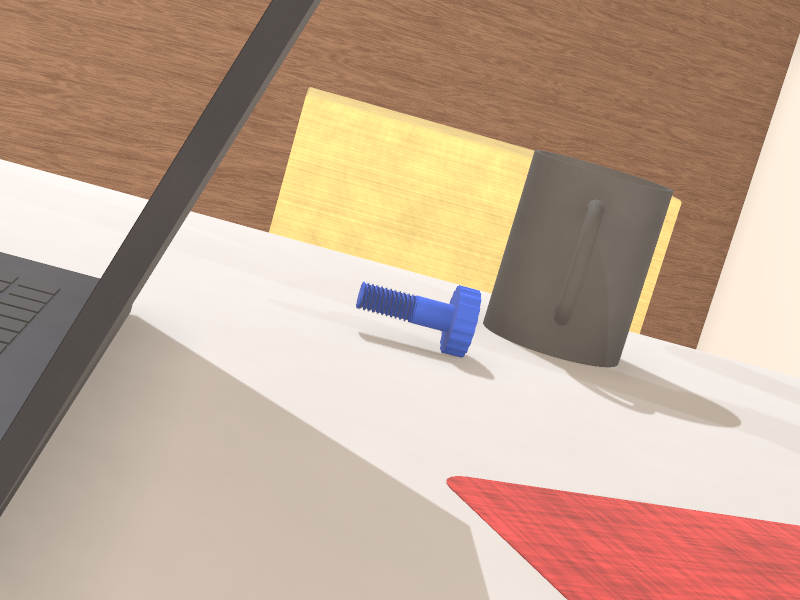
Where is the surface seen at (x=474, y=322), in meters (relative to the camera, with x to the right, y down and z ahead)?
(0.040, 0.012, 0.807)

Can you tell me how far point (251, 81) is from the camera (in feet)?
1.142

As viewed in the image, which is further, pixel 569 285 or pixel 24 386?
pixel 569 285

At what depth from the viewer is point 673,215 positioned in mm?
3311

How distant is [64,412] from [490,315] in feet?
1.464

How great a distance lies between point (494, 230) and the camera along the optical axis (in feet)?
10.826

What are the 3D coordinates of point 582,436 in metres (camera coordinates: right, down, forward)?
(0.089, 0.066, 0.727)

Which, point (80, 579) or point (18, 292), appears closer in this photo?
point (80, 579)

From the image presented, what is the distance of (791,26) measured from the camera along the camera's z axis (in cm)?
498.1

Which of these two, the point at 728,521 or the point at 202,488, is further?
the point at 728,521

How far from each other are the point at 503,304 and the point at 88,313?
1.909 feet

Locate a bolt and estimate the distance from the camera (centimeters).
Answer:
(429,313), 81.5 centimeters

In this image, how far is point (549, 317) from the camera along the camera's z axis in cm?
90.3

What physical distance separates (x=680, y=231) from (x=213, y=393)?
14.769 ft

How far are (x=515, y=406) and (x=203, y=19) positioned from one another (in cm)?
325.6

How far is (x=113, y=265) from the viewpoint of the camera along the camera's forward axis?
35.5 centimetres

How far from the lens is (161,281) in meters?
0.800

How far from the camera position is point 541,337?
905 millimetres
